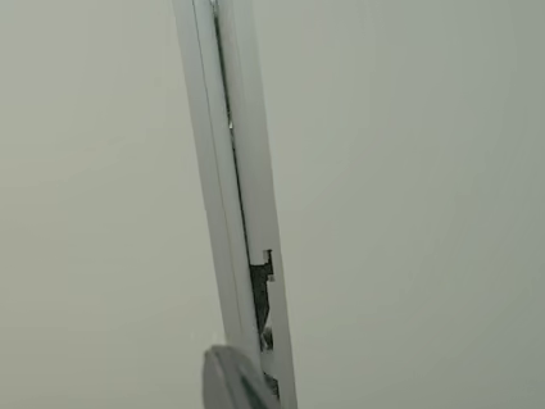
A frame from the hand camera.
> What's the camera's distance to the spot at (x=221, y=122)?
about 67.2 cm
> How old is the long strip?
I can't tell the strip's age from the photo.
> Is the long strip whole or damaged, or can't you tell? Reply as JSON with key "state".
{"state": "can't tell"}
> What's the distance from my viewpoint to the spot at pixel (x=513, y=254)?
about 69.0 cm
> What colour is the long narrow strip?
The long narrow strip is light grey.
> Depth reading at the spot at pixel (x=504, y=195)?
about 68.2 cm
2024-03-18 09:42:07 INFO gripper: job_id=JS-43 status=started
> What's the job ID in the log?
The job ID is JS-43.
